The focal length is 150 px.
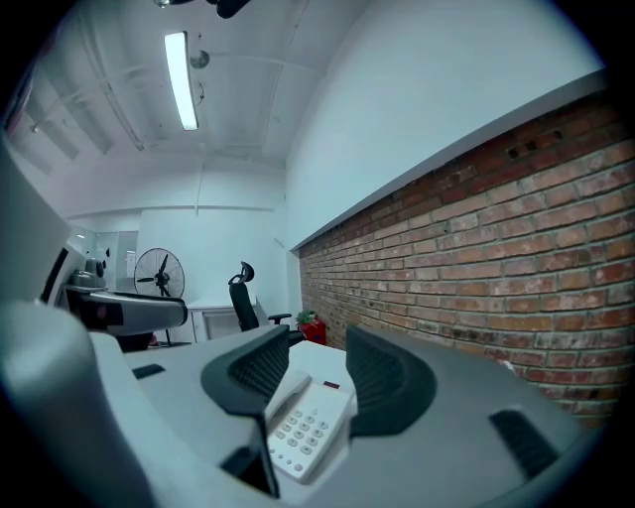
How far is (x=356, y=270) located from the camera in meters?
0.994

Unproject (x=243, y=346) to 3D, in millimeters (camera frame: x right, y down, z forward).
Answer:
(-37, 48, 64)

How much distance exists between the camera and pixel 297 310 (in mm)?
2118

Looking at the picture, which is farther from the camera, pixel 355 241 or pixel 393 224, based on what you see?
pixel 355 241

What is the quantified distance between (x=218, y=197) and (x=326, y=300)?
2.177 m

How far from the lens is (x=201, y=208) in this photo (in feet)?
6.259

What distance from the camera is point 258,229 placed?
221.6 centimetres

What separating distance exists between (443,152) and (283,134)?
230.9 cm

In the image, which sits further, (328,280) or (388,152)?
(328,280)

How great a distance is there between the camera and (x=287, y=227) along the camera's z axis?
2.320 meters

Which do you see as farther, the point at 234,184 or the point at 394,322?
the point at 234,184

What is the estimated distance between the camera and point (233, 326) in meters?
1.824

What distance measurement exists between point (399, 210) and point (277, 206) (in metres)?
2.084

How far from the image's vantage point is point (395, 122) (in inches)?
18.78

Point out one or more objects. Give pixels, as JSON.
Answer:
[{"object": "telephone", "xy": [303, 422]}]

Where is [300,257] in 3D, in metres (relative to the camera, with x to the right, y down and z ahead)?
(-0.247, 0.075, 2.195)

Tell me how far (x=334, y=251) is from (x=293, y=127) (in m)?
1.915

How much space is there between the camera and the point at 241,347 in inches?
2.47
